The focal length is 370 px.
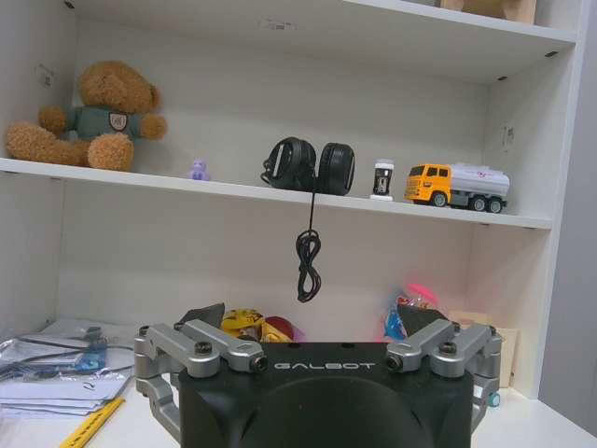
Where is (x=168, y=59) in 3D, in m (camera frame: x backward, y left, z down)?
(-0.797, 0.273, -0.368)

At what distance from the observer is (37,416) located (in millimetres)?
487

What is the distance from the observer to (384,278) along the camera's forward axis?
0.89 metres

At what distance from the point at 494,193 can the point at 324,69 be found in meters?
0.46

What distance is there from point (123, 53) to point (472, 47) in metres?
0.72

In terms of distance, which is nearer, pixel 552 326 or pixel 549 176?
pixel 549 176

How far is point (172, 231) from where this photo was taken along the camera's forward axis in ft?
2.69

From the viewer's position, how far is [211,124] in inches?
32.25

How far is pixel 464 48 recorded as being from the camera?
721mm

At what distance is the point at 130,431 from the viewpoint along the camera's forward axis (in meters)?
0.48

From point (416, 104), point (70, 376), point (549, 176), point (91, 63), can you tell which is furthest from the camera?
point (416, 104)

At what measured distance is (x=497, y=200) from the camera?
728mm

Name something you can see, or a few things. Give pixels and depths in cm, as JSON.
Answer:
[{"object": "brown teddy bear", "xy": [89, 117], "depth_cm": 69.6}]

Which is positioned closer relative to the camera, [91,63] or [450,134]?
[91,63]

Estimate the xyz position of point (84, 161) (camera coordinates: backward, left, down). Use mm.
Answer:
(-675, 387, -121)

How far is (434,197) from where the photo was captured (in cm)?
70.9

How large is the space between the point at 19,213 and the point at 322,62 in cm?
68.4

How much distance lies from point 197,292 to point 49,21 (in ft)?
1.97
